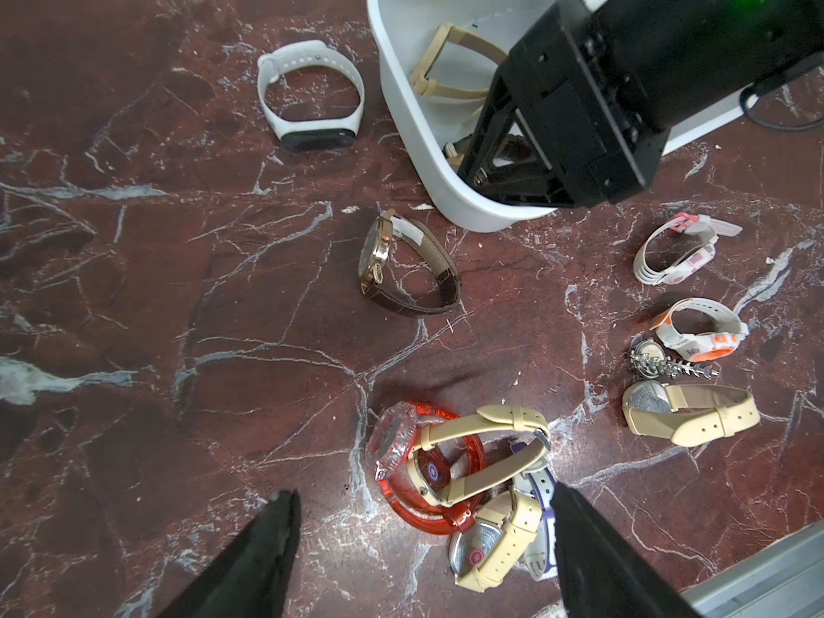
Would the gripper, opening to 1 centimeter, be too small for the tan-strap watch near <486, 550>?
Yep.
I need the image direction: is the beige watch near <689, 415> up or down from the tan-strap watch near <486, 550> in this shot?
up
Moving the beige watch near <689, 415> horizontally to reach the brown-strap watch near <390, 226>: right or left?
left
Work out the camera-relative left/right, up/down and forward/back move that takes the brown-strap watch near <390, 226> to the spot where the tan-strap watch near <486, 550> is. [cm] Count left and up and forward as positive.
(-5.6, -17.9, +0.5)
